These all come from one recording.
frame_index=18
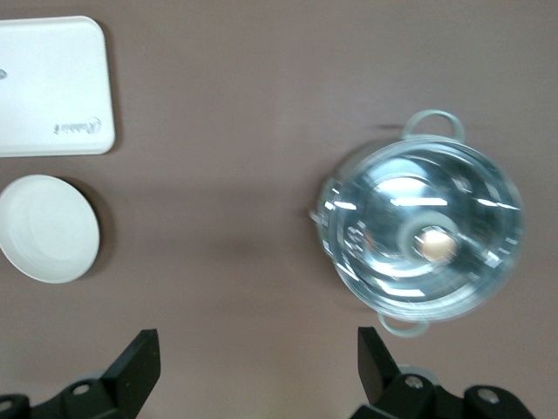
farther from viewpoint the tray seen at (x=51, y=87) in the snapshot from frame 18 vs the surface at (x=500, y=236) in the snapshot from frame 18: tray seen at (x=51, y=87) in the snapshot from frame 18
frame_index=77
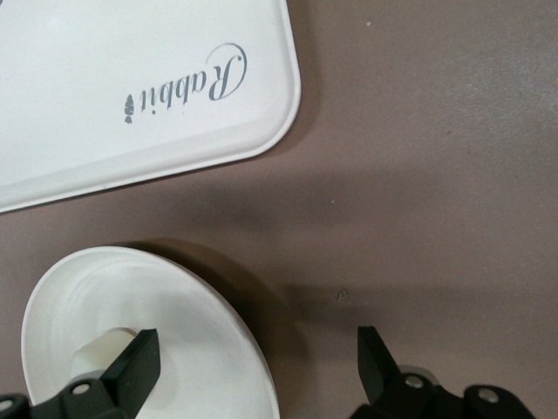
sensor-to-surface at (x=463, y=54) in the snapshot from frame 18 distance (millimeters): 509
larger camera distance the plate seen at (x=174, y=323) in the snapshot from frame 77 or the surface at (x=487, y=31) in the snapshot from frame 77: plate seen at (x=174, y=323) in the snapshot from frame 77
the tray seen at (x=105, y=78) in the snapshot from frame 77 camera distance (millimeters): 210
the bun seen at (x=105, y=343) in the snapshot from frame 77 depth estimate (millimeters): 227
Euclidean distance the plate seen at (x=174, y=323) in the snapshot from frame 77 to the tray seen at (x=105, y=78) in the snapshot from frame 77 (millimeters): 163
